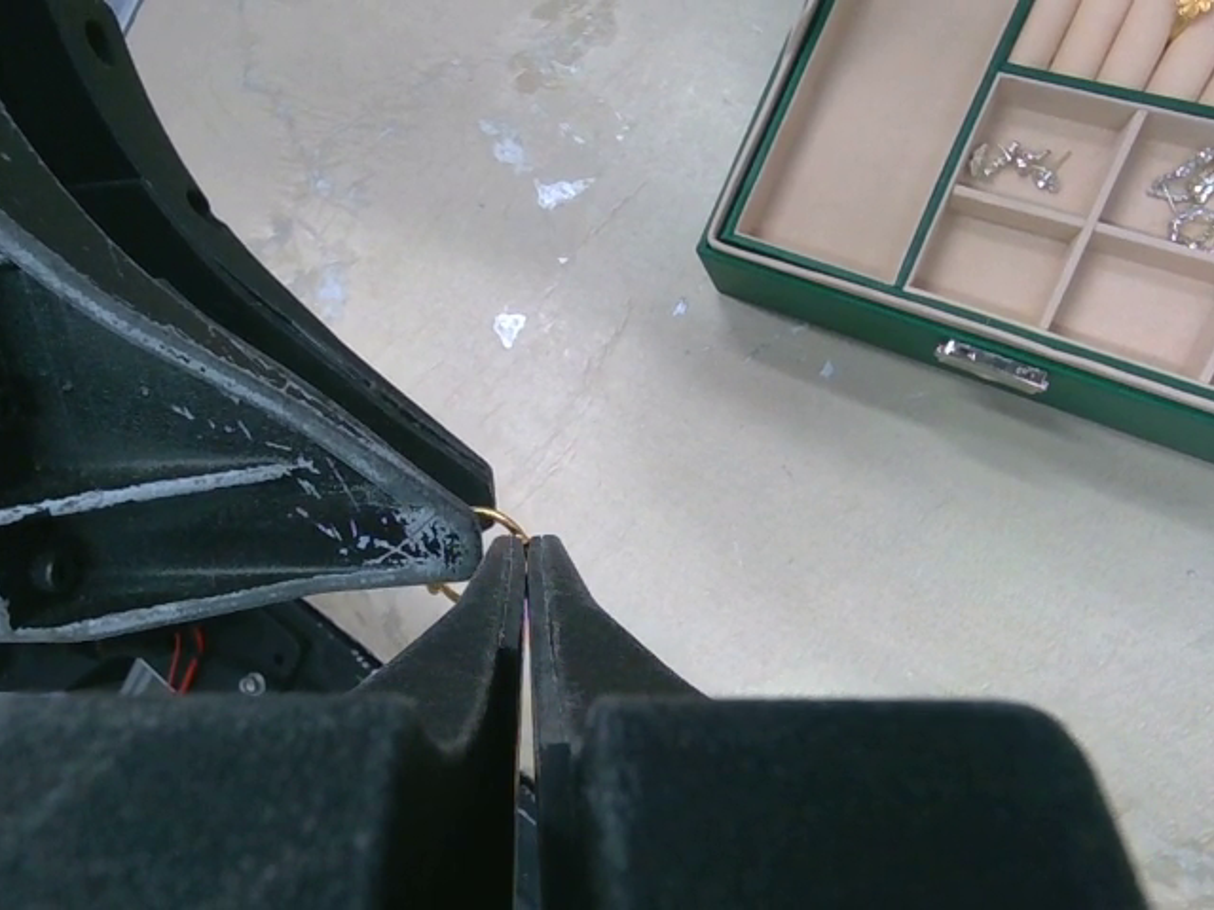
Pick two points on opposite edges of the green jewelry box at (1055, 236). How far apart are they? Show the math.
Actual size ≈ 10.6 cm
Edges: (1003, 388), (1108, 85)
Apparent size = sqrt((1108 - 1003)^2 + (388 - 85)^2) = 321 px
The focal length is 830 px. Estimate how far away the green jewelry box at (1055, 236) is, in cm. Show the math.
Depth = focal length * actual size / apparent size = 830 * 10.6 / 321 = 27.4 cm
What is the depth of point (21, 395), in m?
0.131
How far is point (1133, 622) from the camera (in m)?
0.309
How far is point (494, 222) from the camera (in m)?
0.415
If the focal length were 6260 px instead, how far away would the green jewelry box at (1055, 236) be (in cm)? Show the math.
Depth = focal length * actual size / apparent size = 6260 * 10.6 / 321 = 206.7 cm
